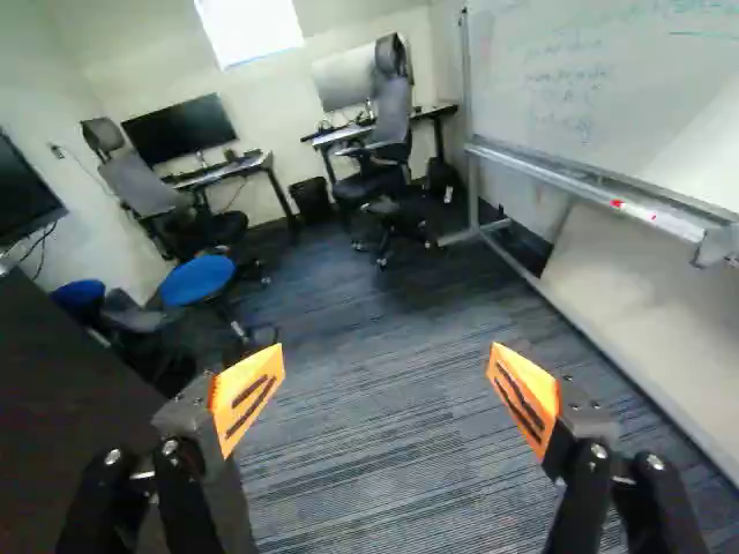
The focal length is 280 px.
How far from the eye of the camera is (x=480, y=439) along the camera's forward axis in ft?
3.207

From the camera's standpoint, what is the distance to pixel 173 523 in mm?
79

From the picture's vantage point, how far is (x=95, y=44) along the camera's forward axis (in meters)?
2.006

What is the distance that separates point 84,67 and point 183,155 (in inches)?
36.13

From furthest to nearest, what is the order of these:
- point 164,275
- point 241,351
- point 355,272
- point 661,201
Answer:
point 164,275 > point 355,272 > point 241,351 > point 661,201

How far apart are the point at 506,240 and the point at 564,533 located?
6.672 feet

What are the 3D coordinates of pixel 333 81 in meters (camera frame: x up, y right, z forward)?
(1.737, -0.392, 2.273)

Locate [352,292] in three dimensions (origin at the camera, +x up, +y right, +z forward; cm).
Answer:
(-2.3, -18.3, 184.2)

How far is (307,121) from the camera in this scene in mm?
2573

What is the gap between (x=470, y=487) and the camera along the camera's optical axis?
0.875m

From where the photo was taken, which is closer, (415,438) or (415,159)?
(415,438)

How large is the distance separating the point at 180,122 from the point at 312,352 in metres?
2.291

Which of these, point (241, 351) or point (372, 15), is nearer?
point (241, 351)

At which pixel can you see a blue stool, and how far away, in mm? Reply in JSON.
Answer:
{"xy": [195, 281], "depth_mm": 1239}

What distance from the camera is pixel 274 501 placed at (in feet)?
3.196

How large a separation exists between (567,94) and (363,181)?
50.06 inches

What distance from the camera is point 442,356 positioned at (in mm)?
1287

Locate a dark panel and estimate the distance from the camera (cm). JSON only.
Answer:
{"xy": [71, 427], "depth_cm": 51.5}

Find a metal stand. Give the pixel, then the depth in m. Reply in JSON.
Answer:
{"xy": [601, 184], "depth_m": 0.827}

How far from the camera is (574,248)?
1.185 m
